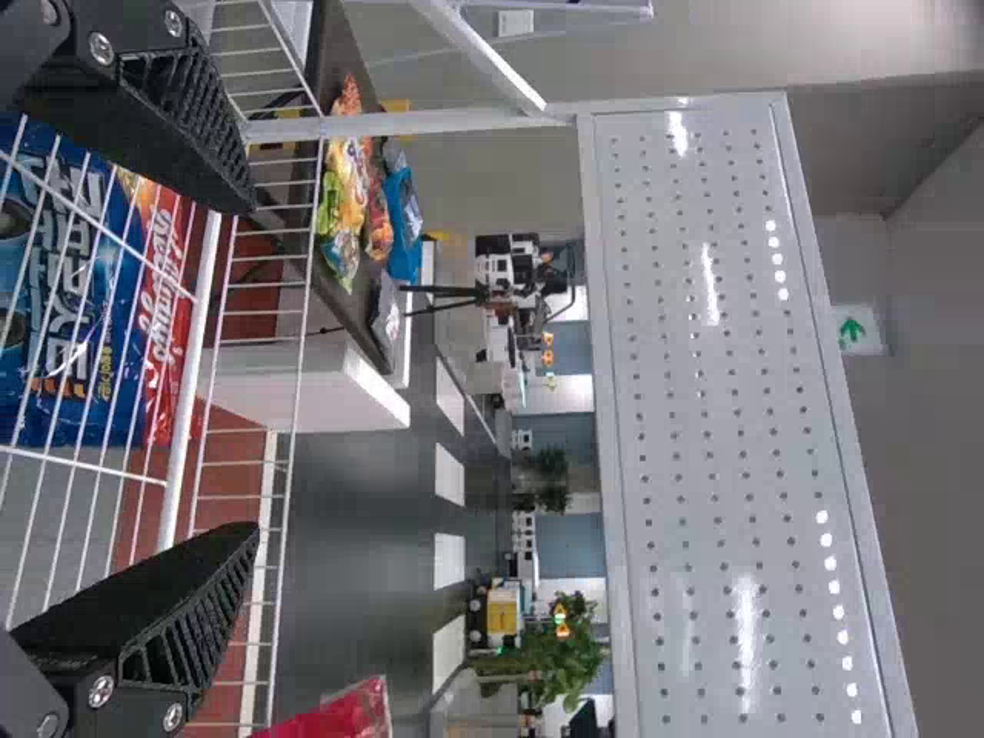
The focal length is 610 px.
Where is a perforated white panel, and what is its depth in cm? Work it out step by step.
Location: (721, 400)
Edge pixels: (596, 430), (852, 413)
Span in the image = sqrt((852 - 596)**2 + (430 - 413)**2) = 257 px
Actual span ~ 19.0 cm
Distance from the camera = focal length * actual span / span in the image = 610 * 19.0 / 257 = 45.1 cm
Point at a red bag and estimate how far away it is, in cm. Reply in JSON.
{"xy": [342, 714], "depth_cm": 40.0}
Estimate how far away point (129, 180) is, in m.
0.474
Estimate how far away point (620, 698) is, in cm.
40.1
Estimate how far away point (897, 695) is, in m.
0.390
